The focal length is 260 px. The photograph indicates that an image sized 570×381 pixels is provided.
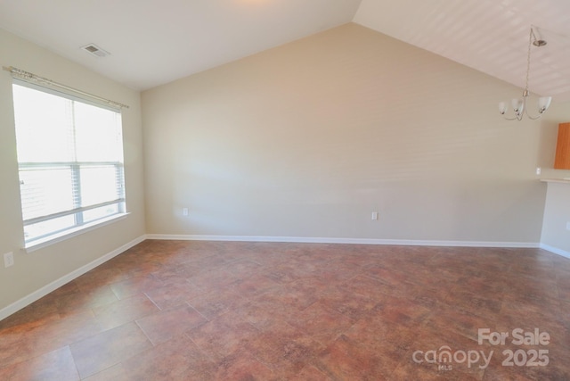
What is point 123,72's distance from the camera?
340cm

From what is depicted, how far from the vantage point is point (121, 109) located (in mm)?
3740

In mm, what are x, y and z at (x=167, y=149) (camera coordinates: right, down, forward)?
(-1932, -676, 4270)

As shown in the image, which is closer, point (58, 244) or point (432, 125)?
point (58, 244)

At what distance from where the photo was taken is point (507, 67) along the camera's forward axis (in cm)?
342

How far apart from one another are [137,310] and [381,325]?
7.01ft

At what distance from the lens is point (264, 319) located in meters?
2.21

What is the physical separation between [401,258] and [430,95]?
245cm

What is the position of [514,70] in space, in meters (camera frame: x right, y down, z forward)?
(3.03, -1.58, 3.42)

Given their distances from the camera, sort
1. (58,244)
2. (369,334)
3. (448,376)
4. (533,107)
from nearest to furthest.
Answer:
1. (448,376)
2. (369,334)
3. (58,244)
4. (533,107)

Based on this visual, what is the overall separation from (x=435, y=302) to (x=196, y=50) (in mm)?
4014

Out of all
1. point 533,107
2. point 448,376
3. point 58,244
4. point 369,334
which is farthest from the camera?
point 533,107

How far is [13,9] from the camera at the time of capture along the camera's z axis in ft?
6.57

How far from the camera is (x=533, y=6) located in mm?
2404

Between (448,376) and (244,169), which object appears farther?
(244,169)

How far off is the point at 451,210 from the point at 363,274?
6.74 ft

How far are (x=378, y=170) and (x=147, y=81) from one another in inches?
149

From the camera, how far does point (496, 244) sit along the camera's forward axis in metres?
4.08

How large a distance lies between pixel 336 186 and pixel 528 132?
9.50 feet

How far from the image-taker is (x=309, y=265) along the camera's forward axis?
3375mm

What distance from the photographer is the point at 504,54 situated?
126 inches

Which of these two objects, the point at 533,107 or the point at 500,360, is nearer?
the point at 500,360

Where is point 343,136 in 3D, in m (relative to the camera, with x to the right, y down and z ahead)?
(0.92, -0.86, 4.09)
